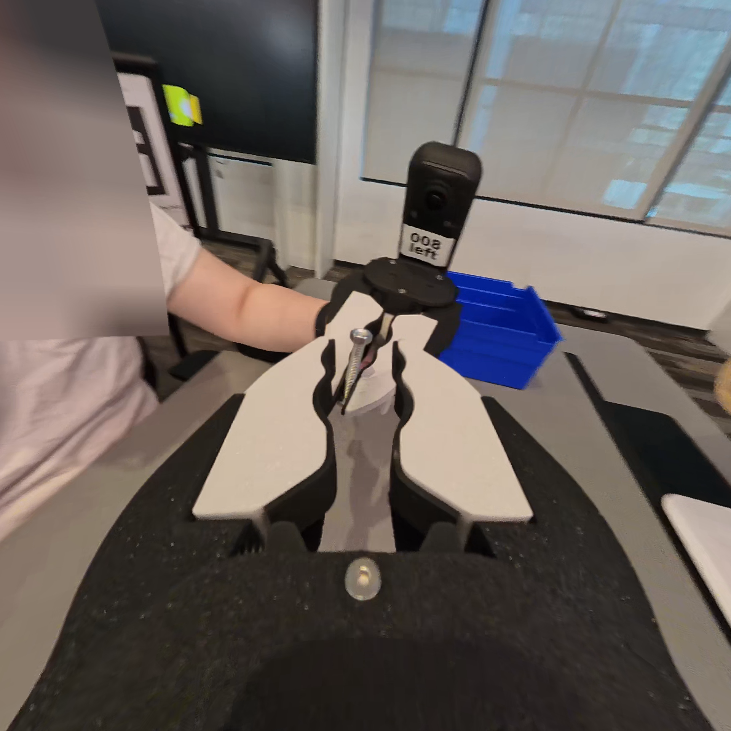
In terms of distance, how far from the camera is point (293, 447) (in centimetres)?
7.6

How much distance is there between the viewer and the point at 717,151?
2.093m

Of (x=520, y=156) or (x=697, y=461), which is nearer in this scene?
(x=697, y=461)

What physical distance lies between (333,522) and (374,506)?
0.043 metres

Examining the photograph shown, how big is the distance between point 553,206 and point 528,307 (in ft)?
8.286

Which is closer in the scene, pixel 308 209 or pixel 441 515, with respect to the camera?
pixel 441 515

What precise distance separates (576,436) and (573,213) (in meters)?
2.750

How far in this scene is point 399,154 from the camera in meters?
2.449

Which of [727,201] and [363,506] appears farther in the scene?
[727,201]

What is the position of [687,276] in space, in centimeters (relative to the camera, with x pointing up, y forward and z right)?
(71.7, 246.2, 258.4)

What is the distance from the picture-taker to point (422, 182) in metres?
0.195

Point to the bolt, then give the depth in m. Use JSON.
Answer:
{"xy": [353, 367], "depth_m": 0.159}

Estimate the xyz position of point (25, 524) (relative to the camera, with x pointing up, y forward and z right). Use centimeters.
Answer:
(-13.3, 25.7, -28.5)

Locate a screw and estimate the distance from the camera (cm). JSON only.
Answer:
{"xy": [361, 336], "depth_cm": 14.9}

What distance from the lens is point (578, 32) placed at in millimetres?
1932

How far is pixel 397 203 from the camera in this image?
8.521ft

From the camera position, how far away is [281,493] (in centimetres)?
6.5

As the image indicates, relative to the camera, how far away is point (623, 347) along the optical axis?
638 mm

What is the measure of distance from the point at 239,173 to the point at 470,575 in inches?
132.51
